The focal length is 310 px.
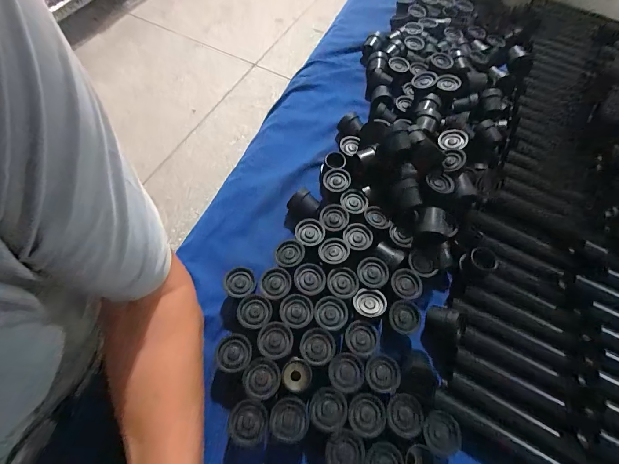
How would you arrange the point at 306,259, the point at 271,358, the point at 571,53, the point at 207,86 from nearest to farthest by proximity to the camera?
the point at 271,358, the point at 306,259, the point at 571,53, the point at 207,86

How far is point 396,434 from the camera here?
28.1cm

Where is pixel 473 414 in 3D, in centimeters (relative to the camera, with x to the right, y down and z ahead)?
(16.4, 18.3, 30.7)

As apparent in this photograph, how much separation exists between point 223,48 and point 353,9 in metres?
1.36

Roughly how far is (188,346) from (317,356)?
0.12 metres

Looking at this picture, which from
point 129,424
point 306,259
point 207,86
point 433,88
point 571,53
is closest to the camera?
point 129,424

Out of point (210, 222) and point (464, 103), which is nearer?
point (210, 222)

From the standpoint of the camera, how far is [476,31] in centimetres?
58.9

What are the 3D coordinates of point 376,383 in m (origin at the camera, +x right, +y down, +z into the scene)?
(0.065, 0.148, 0.298)

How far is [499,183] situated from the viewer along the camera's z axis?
0.41 metres

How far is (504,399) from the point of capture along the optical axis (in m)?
0.31

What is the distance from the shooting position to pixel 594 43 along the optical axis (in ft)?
1.84

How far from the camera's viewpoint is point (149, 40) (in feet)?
5.66

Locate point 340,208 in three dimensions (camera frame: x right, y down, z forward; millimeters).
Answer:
(38, -29, 380)

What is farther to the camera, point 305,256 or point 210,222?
point 210,222

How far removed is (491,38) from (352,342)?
2.078 ft

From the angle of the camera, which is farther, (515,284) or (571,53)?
(571,53)

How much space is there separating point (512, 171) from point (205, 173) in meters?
1.14

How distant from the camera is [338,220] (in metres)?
0.38

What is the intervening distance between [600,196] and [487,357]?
0.26m

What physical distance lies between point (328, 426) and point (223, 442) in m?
0.10

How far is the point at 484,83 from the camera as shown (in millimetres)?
483

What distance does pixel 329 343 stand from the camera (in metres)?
0.31
